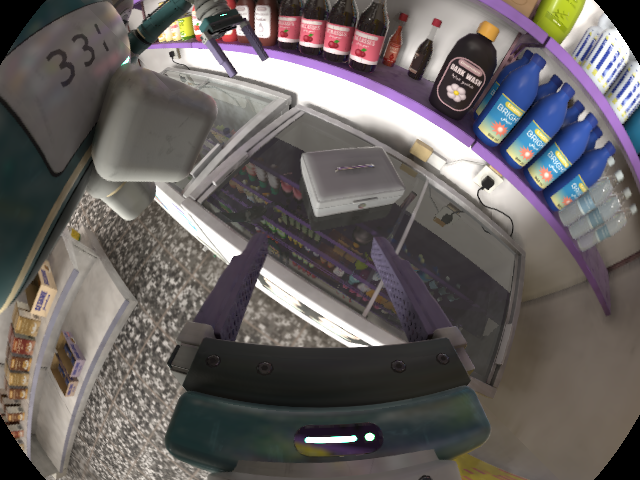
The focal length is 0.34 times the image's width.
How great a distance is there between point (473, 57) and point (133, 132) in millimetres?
497

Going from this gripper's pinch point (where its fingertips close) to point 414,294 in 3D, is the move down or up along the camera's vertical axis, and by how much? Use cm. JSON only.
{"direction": "down", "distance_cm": 2.3}

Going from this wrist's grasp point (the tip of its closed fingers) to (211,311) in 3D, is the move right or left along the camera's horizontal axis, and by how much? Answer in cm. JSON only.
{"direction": "left", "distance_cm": 4.6}

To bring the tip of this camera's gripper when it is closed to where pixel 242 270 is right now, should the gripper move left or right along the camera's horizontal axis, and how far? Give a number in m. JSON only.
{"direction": "left", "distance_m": 0.042}

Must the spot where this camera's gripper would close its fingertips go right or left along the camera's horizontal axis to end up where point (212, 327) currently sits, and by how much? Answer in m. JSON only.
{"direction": "left", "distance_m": 0.042}

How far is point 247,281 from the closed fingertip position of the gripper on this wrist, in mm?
72

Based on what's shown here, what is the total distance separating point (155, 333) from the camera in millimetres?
1077

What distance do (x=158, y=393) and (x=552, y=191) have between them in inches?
81.47

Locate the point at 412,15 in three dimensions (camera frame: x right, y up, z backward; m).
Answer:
(0.243, 0.589, -0.320)

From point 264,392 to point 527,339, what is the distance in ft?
4.407

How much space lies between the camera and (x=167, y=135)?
0.098 metres

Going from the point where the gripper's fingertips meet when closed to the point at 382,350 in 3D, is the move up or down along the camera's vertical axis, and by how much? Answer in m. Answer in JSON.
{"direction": "down", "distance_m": 0.029}

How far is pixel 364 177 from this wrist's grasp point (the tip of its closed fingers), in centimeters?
41.1

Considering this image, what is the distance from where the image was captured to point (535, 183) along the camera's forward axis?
0.322m

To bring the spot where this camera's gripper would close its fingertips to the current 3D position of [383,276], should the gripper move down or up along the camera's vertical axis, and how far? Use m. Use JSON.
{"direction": "down", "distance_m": 0.020}

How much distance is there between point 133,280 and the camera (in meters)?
1.181

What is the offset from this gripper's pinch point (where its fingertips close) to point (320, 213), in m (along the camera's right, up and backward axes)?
(0.001, 0.069, -0.372)

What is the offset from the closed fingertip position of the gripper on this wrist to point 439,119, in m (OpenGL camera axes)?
(0.255, 0.261, -0.204)

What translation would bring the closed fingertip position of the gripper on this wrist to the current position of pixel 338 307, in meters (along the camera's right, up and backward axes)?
(0.041, -0.147, -0.306)

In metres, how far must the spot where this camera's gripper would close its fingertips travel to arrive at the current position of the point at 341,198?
0.352
